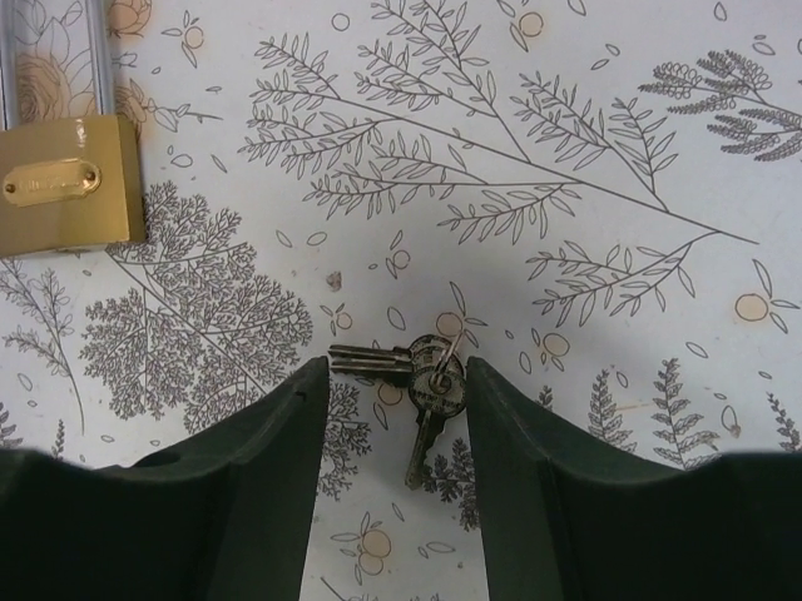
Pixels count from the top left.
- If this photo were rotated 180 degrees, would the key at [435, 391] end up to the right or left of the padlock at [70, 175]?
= left
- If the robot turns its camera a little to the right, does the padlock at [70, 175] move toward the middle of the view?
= no
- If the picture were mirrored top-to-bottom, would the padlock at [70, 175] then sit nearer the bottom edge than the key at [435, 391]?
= yes
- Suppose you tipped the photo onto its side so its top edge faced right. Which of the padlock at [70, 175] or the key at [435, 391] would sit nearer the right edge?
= the padlock
